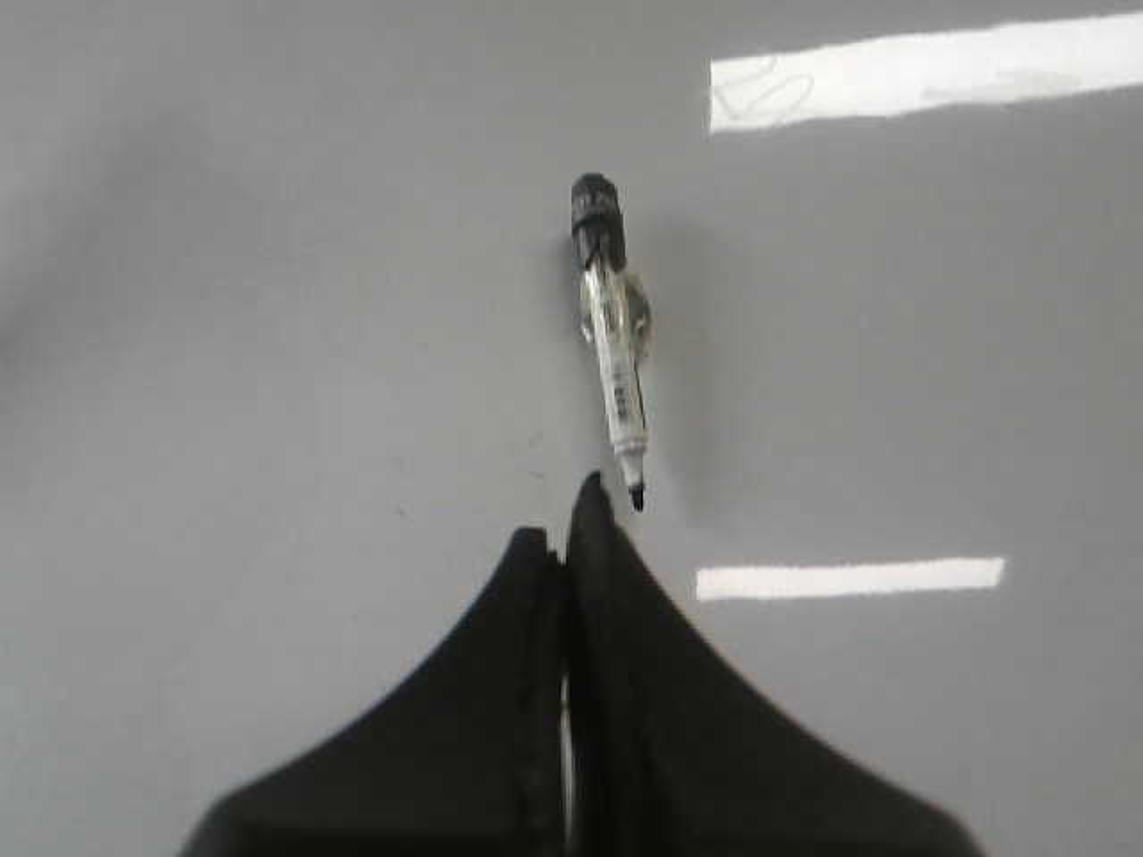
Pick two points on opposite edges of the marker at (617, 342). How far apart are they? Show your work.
Physical size ≈ 13.4 cm
Edges: (602, 178), (632, 503)
Size in pixels = √((632 − 602)² + (503 − 178)²) = 326 px
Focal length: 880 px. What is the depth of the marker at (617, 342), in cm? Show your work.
Depth = focal length × physical size / size in pixels = 880 × 13.4 / 326 = 36.2 cm
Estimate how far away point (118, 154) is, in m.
0.42
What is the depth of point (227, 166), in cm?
41.4
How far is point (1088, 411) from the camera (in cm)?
34.8
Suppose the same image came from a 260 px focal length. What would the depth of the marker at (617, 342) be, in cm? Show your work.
Depth = focal length × physical size / size in pixels = 260 × 13.4 / 326 = 10.7 cm
